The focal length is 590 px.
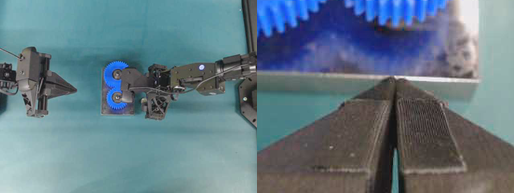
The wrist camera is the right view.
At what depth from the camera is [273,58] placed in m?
0.295

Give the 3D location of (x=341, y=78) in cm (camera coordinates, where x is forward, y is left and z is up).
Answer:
(29.2, 2.2, 0.9)

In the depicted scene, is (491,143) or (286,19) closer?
(491,143)

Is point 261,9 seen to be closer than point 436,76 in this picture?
Yes

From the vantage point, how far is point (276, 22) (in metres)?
0.266

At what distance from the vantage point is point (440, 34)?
30.1cm

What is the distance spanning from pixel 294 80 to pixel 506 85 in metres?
0.110

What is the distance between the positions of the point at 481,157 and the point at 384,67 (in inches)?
8.11

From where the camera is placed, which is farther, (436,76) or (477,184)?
(436,76)

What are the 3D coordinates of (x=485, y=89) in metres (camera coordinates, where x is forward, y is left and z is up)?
(0.310, -0.053, 0.003)

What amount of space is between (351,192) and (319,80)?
0.716 feet

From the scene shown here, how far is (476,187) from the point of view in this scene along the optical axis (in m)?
0.079

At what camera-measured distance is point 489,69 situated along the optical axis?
0.315m

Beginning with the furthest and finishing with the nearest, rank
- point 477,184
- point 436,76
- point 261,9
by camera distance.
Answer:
point 436,76
point 261,9
point 477,184

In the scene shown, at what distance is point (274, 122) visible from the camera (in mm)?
303

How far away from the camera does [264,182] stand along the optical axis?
0.081 m

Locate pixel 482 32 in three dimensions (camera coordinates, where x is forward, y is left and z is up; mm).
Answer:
(324, -54, 35)

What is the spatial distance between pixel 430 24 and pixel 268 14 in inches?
3.36

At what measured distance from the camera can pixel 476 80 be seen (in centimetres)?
28.9

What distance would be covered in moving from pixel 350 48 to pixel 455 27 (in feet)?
0.181

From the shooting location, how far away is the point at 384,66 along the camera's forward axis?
11.55 inches

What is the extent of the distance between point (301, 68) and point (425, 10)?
0.068 meters

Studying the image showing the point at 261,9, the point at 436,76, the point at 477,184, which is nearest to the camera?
the point at 477,184
